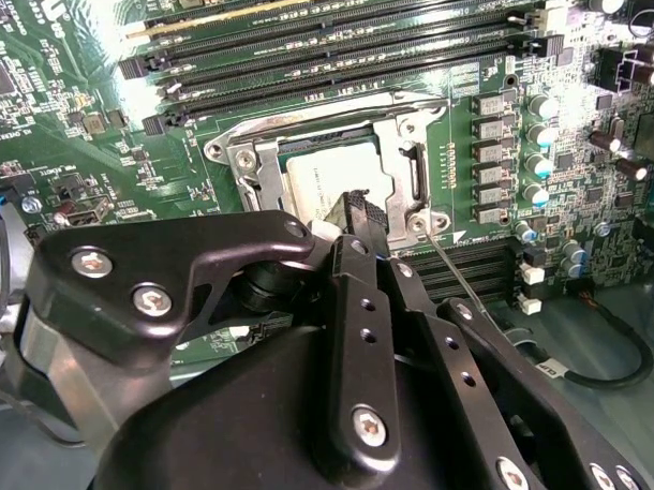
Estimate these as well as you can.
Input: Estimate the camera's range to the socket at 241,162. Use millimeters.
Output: approximately 177 mm
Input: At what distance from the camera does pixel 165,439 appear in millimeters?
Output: approximately 57 mm
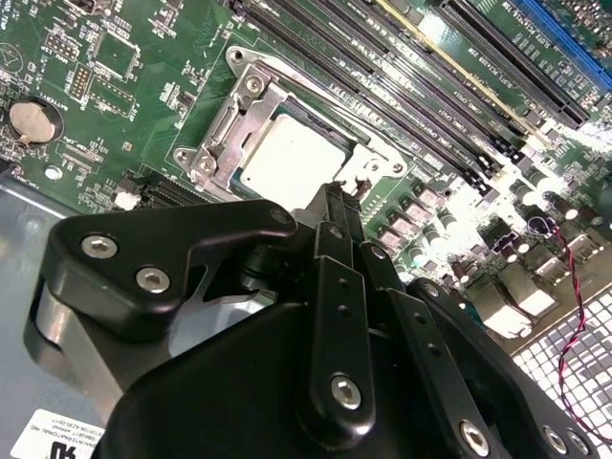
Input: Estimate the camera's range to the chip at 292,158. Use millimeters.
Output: approximately 183 mm
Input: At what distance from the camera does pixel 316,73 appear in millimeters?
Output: approximately 169 mm
